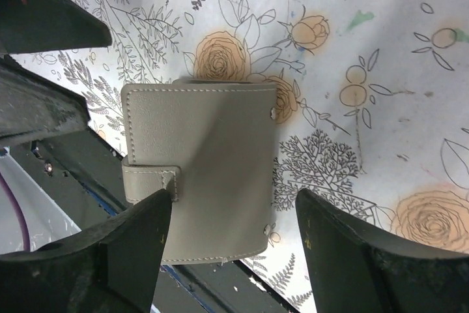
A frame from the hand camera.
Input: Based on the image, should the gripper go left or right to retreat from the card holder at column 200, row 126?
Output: Right.
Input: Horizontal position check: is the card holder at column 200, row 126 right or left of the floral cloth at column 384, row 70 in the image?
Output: Left.
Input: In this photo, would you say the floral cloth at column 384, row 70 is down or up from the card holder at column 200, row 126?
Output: Up.
